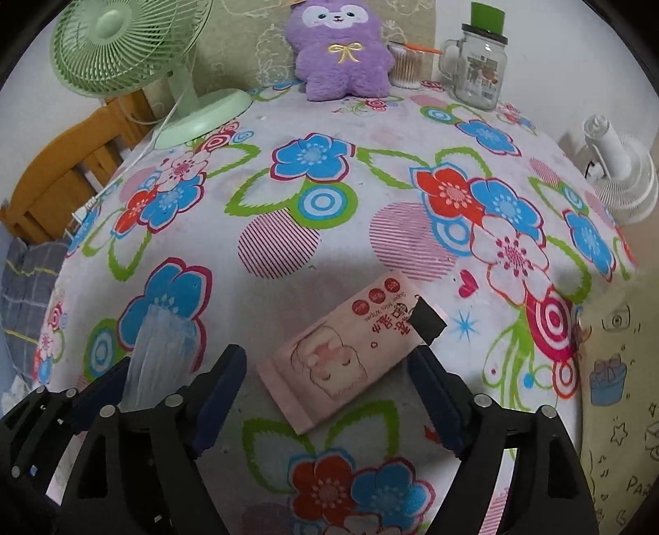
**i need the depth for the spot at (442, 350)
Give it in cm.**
11.7 cm.

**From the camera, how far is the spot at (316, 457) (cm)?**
9.7 cm.

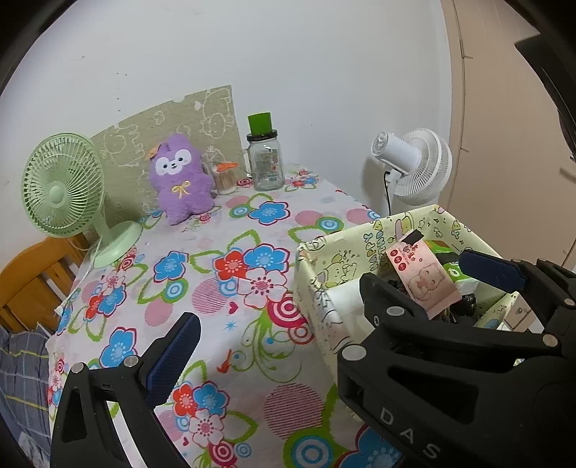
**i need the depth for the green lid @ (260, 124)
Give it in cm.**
42.8 cm.

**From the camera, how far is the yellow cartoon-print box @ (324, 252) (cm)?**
20.4 cm.

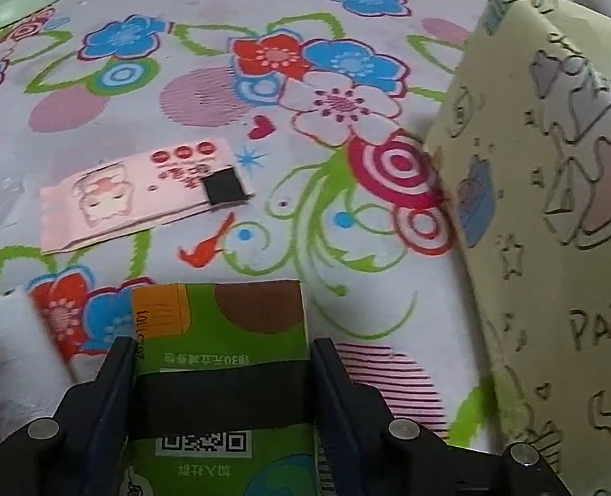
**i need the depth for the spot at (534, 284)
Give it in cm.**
11.0 cm.

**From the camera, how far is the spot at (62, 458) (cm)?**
6.3 cm.

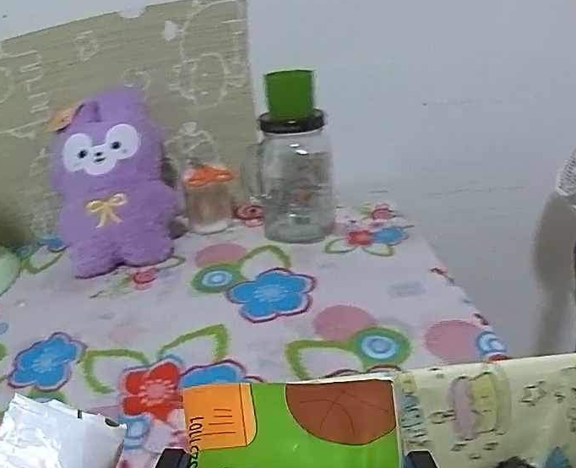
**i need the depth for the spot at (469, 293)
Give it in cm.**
82.1 cm.

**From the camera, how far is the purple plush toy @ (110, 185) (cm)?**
54.5 cm.

